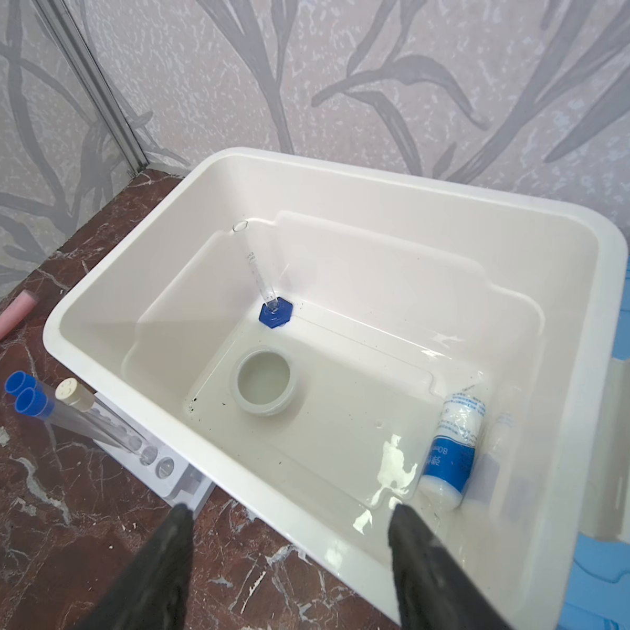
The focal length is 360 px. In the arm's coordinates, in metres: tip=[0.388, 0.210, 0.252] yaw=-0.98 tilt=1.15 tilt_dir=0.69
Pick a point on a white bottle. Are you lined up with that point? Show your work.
White bottle: pixel (455, 442)
Spot straight below the gripper: (319, 555)
Offset right in the image ≈ 0.098 m
Offset up in the image ≈ 0.085 m
Image right, in the arm's axes = (cos(yaw), sin(yaw)) = (cos(-0.98), sin(-0.98)) = (0.557, -0.830)
Image up, in the arm's axes = (-sin(yaw), cos(yaw)) = (0.830, 0.557)
Move = offset right × image right + offset up × image up = 0.098 × (0.557, -0.830) + 0.085 × (0.830, 0.557) = (0.125, -0.034) m
Target = tip + move = (0.388, 0.210) + (0.125, -0.034) = (0.513, 0.176) m
Length of the move = √(0.125² + (-0.034)²) = 0.130 m
Lined up (within 0.02 m)? 0.130 ≥ 0.02, so no
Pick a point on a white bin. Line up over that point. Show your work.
White bin: pixel (441, 281)
Spot straight below the gripper: (319, 555)
Offset right in the image ≈ 0.109 m
Offset up in the image ≈ 0.191 m
Image right, in the arm's axes = (cos(yaw), sin(yaw)) = (cos(-0.98), sin(-0.98)) = (0.557, -0.830)
Image up, in the arm's axes = (-sin(yaw), cos(yaw)) = (0.830, 0.557)
Move = offset right × image right + offset up × image up = 0.109 × (0.557, -0.830) + 0.191 × (0.830, 0.557) = (0.219, 0.016) m
Target = tip + move = (0.388, 0.210) + (0.219, 0.016) = (0.607, 0.226) m
Length of the move = √(0.219² + 0.016²) = 0.220 m
Already lined up (within 0.02 m)? 0.220 ≥ 0.02, so no
